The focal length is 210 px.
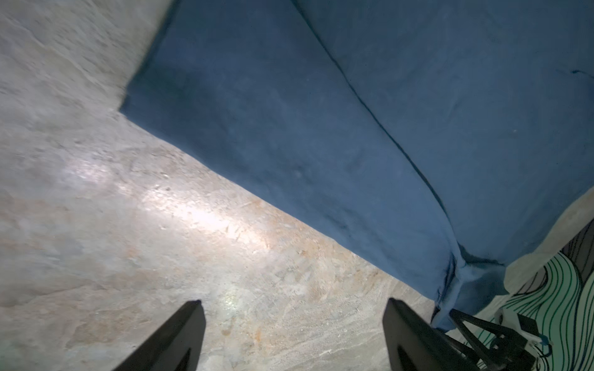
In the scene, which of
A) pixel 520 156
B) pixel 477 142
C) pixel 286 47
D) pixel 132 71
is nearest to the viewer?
pixel 132 71

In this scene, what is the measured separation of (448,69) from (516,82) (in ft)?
0.328

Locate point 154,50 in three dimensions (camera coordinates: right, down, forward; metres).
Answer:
(-0.081, -0.072, 0.120)

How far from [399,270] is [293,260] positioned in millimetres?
169

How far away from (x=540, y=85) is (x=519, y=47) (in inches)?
2.65

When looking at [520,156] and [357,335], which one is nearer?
[520,156]

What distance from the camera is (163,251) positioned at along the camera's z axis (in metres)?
0.170

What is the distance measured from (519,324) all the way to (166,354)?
557 millimetres

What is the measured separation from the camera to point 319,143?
17.7 centimetres

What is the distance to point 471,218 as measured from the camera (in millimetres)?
304

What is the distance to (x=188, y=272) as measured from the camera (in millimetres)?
187

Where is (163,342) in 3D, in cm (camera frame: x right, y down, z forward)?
(-4.3, 4.8, 6.7)

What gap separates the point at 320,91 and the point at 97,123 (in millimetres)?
144

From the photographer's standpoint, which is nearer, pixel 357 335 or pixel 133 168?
pixel 133 168

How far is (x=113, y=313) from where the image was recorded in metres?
0.178

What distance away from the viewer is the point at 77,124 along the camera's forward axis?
0.395 ft

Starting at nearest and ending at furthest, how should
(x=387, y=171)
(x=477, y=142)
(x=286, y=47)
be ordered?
(x=286, y=47), (x=387, y=171), (x=477, y=142)

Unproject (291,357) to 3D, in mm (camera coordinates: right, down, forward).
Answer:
(-8, 235, 303)

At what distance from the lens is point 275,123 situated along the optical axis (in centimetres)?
15.9

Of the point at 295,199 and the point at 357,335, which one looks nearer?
the point at 295,199

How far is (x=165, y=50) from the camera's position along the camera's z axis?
121mm

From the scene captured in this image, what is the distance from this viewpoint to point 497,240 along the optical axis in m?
0.362

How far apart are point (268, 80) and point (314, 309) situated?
0.254 m
